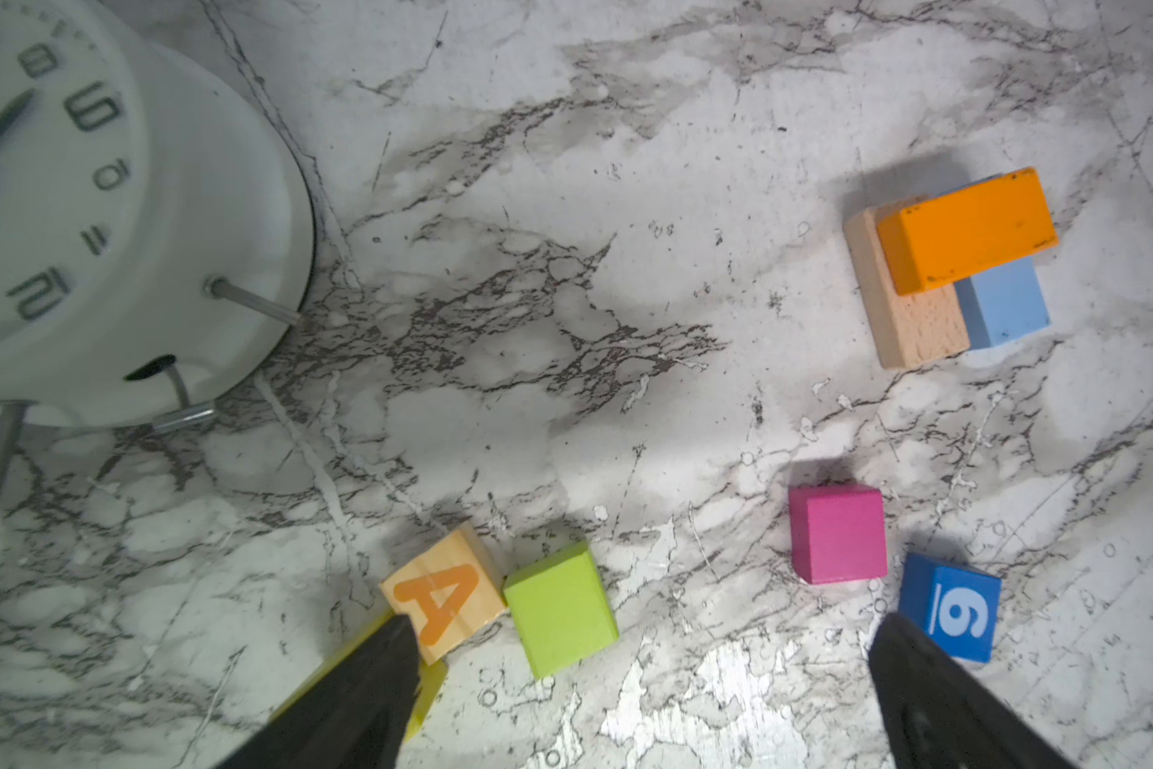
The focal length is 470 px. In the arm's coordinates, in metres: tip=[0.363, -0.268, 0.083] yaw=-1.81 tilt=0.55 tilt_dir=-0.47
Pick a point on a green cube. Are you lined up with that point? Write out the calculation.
Green cube: pixel (555, 596)
Spot straight below the gripper: (607, 541)
Offset right in the image ≈ -0.018 m
Offset up in the image ≈ -0.013 m
Image right, in the arm's axes = (cos(yaw), sin(yaw)) = (cos(-1.81), sin(-1.81)) = (-0.237, -0.972)
Image up, in the arm's axes = (-sin(yaw), cos(yaw)) = (0.972, -0.237)
Move = offset right · image right + offset up · image up = -0.018 · (-0.237, -0.972) + (-0.013) · (0.972, -0.237) = (-0.008, 0.021) m
New position = tip + move = (0.363, -0.268) + (-0.008, 0.021) = (0.355, -0.247) m
Distance to move = √((-0.008)² + 0.021²) = 0.022 m
Lined up (within 0.02 m)? 0.022 ≥ 0.02, so no
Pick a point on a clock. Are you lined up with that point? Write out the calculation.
Clock: pixel (135, 215)
Spot straight below the gripper: (607, 541)
Offset right in the image ≈ -0.115 m
Offset up in the image ≈ 0.087 m
Image right, in the arm's axes = (cos(yaw), sin(yaw)) = (cos(-1.81), sin(-1.81)) = (-0.237, -0.972)
Image up, in the arm's axes = (-sin(yaw), cos(yaw)) = (0.972, -0.237)
Move = offset right · image right + offset up · image up = -0.115 · (-0.237, -0.972) + 0.087 · (0.972, -0.237) = (0.112, 0.091) m
New position = tip + move = (0.363, -0.268) + (0.112, 0.091) = (0.475, -0.177) m
Distance to move = √(0.112² + 0.091²) = 0.144 m
Lined up (within 0.02 m)? 0.144 ≥ 0.02, so no
